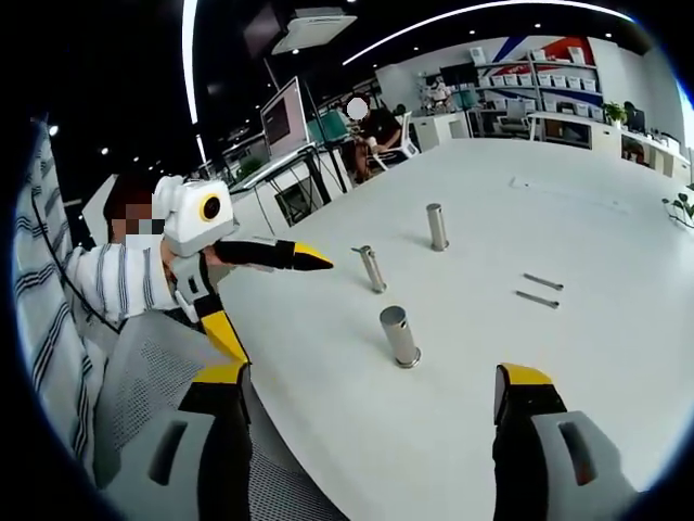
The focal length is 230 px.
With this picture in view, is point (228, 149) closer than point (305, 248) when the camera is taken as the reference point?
No

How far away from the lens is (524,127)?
3.026m

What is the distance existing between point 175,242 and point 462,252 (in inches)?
13.26

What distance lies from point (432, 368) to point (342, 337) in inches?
4.15

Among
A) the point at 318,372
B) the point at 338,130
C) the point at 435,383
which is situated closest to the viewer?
the point at 435,383

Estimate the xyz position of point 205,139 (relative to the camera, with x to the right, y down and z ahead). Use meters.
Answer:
(-3.291, -2.654, 3.448)

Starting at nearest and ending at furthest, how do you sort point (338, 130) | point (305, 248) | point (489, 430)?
point (489, 430) → point (305, 248) → point (338, 130)

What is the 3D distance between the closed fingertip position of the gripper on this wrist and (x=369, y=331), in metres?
0.114

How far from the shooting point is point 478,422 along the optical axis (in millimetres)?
126

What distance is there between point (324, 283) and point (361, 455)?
242mm

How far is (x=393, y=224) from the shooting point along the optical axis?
0.416m

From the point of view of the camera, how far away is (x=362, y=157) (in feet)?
7.151

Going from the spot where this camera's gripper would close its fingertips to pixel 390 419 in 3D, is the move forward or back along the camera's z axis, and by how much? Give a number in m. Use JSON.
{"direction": "forward", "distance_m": 0.030}

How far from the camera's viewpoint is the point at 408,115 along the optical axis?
1931 mm

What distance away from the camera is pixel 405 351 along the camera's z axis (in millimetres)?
178

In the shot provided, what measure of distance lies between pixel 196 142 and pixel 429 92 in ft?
16.034

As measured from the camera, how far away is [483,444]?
4.36 inches

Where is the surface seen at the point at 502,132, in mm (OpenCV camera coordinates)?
(2899, -2734, 3491)

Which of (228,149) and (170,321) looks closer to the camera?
(170,321)

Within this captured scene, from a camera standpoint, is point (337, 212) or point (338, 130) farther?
point (338, 130)

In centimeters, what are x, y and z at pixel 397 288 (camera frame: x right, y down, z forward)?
(4.4, 2.8, 27.8)

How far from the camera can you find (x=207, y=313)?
5.58 inches

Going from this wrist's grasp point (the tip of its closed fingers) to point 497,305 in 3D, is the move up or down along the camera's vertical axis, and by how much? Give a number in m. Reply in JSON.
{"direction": "up", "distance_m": 0.021}

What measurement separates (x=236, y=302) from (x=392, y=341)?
33.0 centimetres

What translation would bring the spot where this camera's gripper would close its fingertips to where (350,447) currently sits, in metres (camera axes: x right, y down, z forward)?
(-0.013, 0.085, 0.017)

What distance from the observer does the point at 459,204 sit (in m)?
0.399

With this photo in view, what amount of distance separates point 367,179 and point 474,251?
216.7 centimetres
